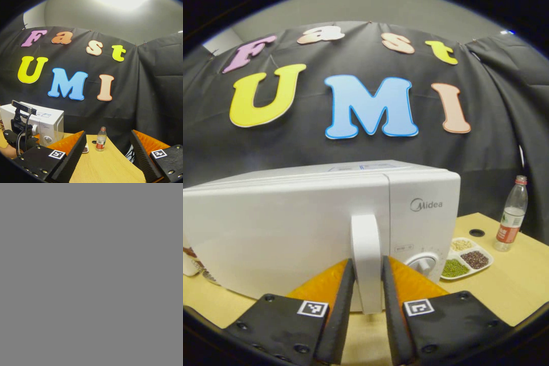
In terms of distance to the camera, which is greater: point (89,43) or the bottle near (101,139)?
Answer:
Point (89,43)
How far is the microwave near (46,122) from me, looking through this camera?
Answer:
14.8 inches
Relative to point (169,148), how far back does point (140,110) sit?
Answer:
26.2 inches
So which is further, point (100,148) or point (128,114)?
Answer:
Point (128,114)
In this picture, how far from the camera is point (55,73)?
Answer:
31.4 inches
